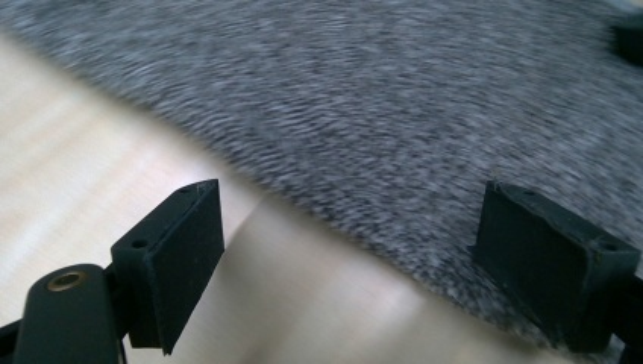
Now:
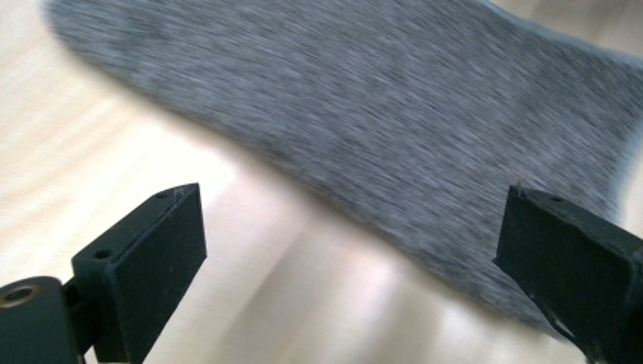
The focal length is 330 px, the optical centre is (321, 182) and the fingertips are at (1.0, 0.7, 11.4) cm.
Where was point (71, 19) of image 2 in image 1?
out of view
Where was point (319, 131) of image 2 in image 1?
[289, 124]
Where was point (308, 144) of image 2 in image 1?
[276, 142]
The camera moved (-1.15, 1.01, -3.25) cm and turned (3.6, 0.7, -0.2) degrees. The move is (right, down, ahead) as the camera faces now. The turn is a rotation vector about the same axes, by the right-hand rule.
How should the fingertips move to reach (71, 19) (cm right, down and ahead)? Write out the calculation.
Same point in image 1: out of view, so can't triangulate
Depth ≈ 18.1 cm
Right of the camera ≈ -13.9 cm
Down from the camera ≈ -9.0 cm
From the fingertips = (right, down, depth) - fingertips = (-13.9, -9.0, 18.1) - (1.0, 0.7, 11.4) = (-14.9, -9.7, 6.7) cm
Between the fingers? no
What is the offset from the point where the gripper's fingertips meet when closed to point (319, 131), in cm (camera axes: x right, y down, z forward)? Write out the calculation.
Same point in image 1: (289, 124)
Lens distortion: small
Corrected for the turn = (289, 124) rotated by (-3.6, -0.7, 0.2) degrees = (285, 145)
Parallax in x = 285 - 319 = -34 px
Pixels from centre = 285 - 321 = -36 px
Depth = (focal length * move right - pixels from centre * move ahead) / parallax = (330 * (-1.15) - (-36) * (-3.25)) / (-34) = (-379.5 - 117) / (-34) = -496.5 / (-34) = 14.6 cm
Right of the camera = (x - centre x) * depth / focal length = (319 - 321) * 14.6 / 330 = -0.1 cm
Down from the camera = (y - centre y) * depth / focal length = (131 - 182) * 14.6 / 330 = -2.3 cm
From the fingertips = (right, down, depth) - fingertips = (-0.1, -2.3, 14.6) - (1.0, 0.7, 11.4) = (-1.1, -3.0, 3.2) cm
Between the fingers? no
